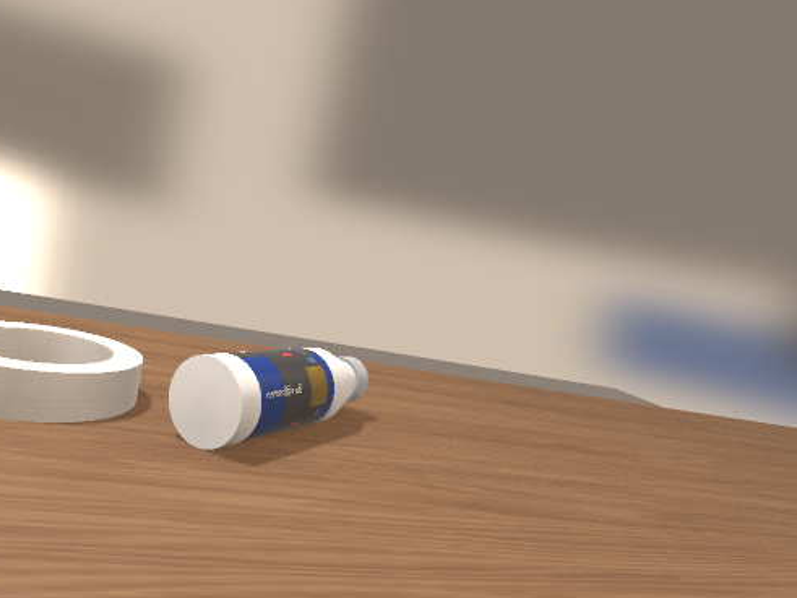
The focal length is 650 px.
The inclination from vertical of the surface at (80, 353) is 0°.
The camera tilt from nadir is 87°.
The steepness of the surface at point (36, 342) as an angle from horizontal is 90°.
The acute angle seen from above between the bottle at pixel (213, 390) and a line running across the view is 65°.
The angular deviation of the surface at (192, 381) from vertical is 0°.
